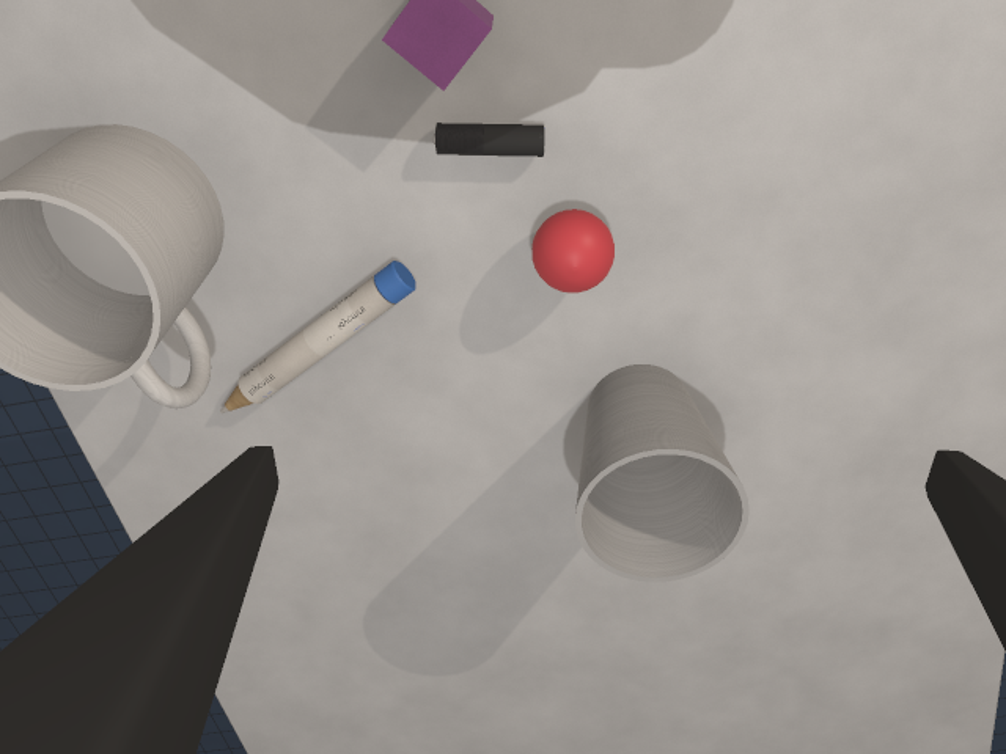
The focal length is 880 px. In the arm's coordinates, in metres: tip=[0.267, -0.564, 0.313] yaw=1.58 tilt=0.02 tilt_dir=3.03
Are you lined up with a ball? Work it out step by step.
Ball: pixel (572, 250)
Where the gripper would land: (542, 13)
Offset right in the picture ≈ 0.015 m
Offset up in the picture ≈ -0.095 m
Picture right, in the arm's axes = (cos(yaw), sin(yaw)) = (cos(1.58), sin(1.58)) = (-0.009, 1.000)
Picture up, in the arm's axes = (-sin(yaw), cos(yaw)) = (-1.000, -0.009)
Move = offset right × picture right + offset up × picture up = 0.015 × (-0.009, 1.000) + (-0.095) × (-1.000, -0.009) = (0.095, 0.016) m
Goal = tip + move = (0.267, -0.564) + (0.095, 0.016) = (0.362, -0.548) m
Length of the move = √(0.095² + 0.016²) = 0.096 m
Lined up (within 0.02 m)? 0.096 ≥ 0.02, so no
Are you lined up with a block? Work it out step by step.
Block: pixel (439, 35)
Where the gripper would land: (542, 13)
Offset right in the picture ≈ -0.042 m
Offset up in the picture ≈ -0.004 m
Picture right, in the arm's axes = (cos(yaw), sin(yaw)) = (cos(1.58), sin(1.58)) = (-0.009, 1.000)
Picture up, in the arm's axes = (-sin(yaw), cos(yaw)) = (-1.000, -0.009)
Move = offset right × picture right + offset up × picture up = -0.042 × (-0.009, 1.000) + (-0.004) × (-1.000, -0.009) = (0.004, -0.042) m
Goal = tip + move = (0.267, -0.564) + (0.004, -0.042) = (0.271, -0.606) m
Length of the move = √(0.004² + (-0.042)²) = 0.042 m
Lined up (within 0.02 m)? 0.042 ≥ 0.02, so no
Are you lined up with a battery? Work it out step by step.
Battery: pixel (489, 139)
Where the gripper would land: (542, 13)
Offset right in the picture ≈ -0.022 m
Offset up in the picture ≈ -0.051 m
Picture right, in the arm's axes = (cos(yaw), sin(yaw)) = (cos(1.58), sin(1.58)) = (-0.009, 1.000)
Picture up, in the arm's axes = (-sin(yaw), cos(yaw)) = (-1.000, -0.009)
Move = offset right × picture right + offset up × picture up = -0.022 × (-0.009, 1.000) + (-0.051) × (-1.000, -0.009) = (0.051, -0.022) m
Goal = tip + move = (0.267, -0.564) + (0.051, -0.022) = (0.318, -0.586) m
Length of the move = √(0.051² + (-0.022)²) = 0.056 m
Lined up (within 0.02 m)? 0.056 ≥ 0.02, so no
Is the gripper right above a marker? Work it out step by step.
Marker: pixel (323, 335)
Where the gripper would land: (542, 13)
Offset right in the picture ≈ -0.109 m
Offset up in the picture ≈ -0.151 m
Picture right, in the arm's axes = (cos(yaw), sin(yaw)) = (cos(1.58), sin(1.58)) = (-0.009, 1.000)
Picture up, in the arm's axes = (-sin(yaw), cos(yaw)) = (-1.000, -0.009)
Move = offset right × picture right + offset up × picture up = -0.109 × (-0.009, 1.000) + (-0.151) × (-1.000, -0.009) = (0.152, -0.108) m
Goal = tip + move = (0.267, -0.564) + (0.152, -0.108) = (0.419, -0.672) m
Length of the move = √(0.152² + (-0.108)²) = 0.186 m
Lined up (within 0.02 m)? 0.186 ≥ 0.02, so no
